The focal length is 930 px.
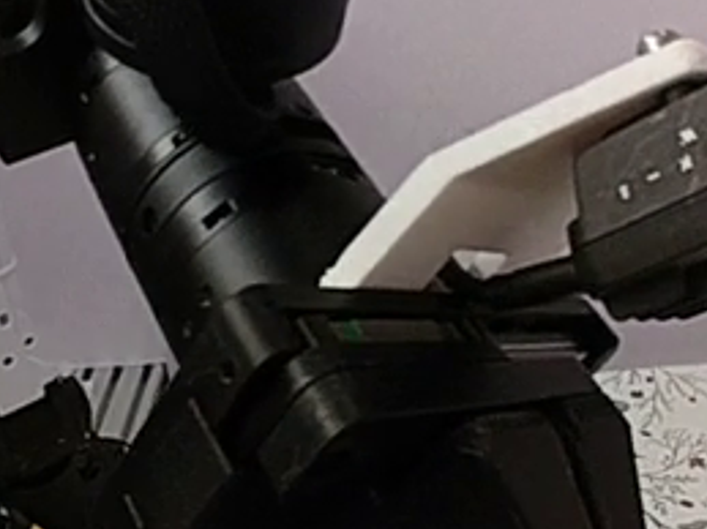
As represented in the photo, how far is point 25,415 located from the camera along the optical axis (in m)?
0.563

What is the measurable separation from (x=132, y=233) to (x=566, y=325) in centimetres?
9.5

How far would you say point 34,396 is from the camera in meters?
0.564

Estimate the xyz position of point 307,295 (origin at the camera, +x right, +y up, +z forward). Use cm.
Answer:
(-0.7, -0.5, 14.2)

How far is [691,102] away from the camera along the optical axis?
12.1 centimetres

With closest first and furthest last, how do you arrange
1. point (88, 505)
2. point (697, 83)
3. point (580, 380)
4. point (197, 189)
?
point (697, 83)
point (580, 380)
point (197, 189)
point (88, 505)

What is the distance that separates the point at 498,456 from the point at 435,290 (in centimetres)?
3.5

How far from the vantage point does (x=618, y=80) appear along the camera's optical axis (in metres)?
0.128

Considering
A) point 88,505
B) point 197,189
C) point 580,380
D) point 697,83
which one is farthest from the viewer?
point 88,505

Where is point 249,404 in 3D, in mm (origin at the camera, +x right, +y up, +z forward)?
(-15, -20, 134)

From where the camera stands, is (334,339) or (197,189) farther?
(197,189)

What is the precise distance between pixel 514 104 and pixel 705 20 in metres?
0.172

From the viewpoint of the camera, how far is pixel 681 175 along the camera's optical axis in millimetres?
121

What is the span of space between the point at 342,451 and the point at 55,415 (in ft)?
1.627

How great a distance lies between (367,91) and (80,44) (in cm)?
51.9

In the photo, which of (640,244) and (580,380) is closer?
(640,244)

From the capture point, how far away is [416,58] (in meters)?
0.714

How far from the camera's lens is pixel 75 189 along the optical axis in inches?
31.03

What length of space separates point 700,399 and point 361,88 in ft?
1.240

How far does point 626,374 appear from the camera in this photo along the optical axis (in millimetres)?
776

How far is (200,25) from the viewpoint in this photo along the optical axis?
166mm

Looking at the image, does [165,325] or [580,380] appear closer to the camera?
[580,380]

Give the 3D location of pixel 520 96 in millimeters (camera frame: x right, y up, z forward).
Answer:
(133, 134, 728)
